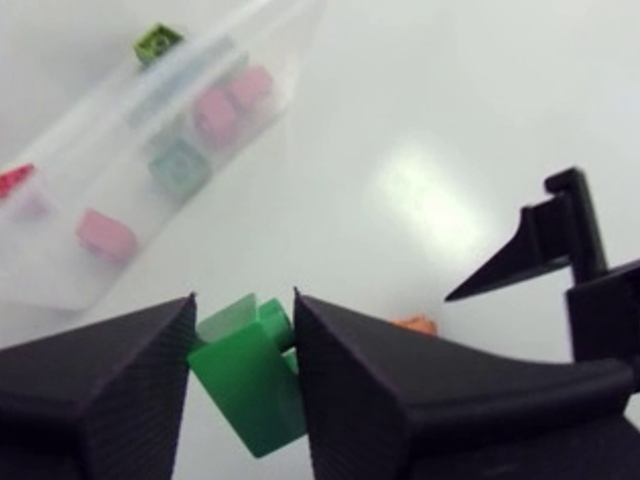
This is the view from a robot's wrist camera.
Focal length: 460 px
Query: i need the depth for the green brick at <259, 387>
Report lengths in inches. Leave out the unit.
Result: 4.0
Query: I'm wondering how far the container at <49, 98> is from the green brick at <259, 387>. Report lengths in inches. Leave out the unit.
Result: 12.0
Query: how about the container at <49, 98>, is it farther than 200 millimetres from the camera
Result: yes
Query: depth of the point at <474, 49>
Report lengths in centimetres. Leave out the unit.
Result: 40.0
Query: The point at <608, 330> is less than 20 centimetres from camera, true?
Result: yes
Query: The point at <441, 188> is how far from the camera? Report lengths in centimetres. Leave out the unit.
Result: 34.5
